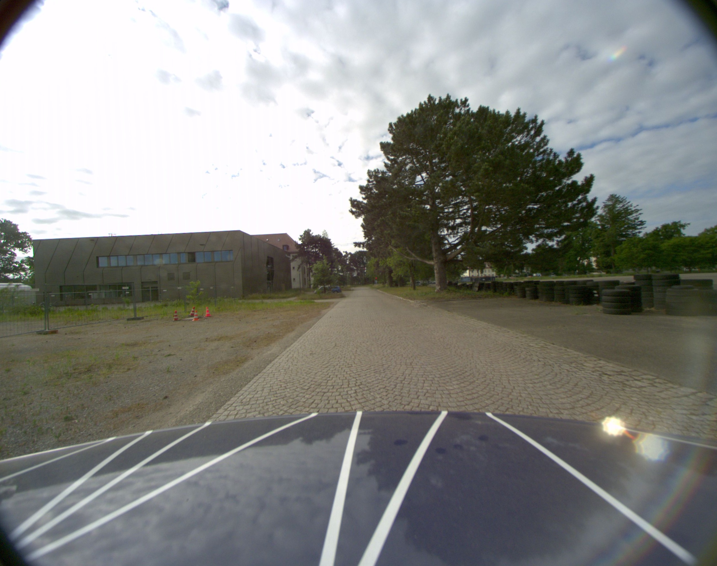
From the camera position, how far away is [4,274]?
66.5 meters

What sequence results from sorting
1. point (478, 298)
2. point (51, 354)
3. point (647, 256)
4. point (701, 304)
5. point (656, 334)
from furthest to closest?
point (647, 256) > point (478, 298) > point (701, 304) > point (51, 354) > point (656, 334)

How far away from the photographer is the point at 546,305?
12.9 meters

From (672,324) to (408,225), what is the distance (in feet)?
37.7

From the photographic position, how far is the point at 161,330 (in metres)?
10.8

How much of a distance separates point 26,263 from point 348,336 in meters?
109

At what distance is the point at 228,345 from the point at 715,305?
47.6 ft

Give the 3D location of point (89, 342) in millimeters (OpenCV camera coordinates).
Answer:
(-9379, 1970, 8727)

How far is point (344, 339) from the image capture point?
25.0 ft

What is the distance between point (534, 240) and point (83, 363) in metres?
23.8

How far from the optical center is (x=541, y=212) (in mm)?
18450

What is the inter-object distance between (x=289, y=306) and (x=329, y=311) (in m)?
5.51

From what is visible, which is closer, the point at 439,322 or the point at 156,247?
the point at 439,322

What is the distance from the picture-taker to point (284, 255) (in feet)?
189

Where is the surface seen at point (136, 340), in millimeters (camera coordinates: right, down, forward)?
(-7850, 1920, 8847)

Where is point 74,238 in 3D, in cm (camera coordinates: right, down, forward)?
(-4165, -684, 3671)

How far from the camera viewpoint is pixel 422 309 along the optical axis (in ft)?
47.5

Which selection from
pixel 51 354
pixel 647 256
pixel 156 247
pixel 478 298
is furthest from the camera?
pixel 647 256

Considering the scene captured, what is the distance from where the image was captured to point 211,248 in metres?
36.8

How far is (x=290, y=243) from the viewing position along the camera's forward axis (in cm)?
7917

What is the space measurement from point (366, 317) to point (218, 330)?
6.40m

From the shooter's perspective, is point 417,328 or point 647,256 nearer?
point 417,328
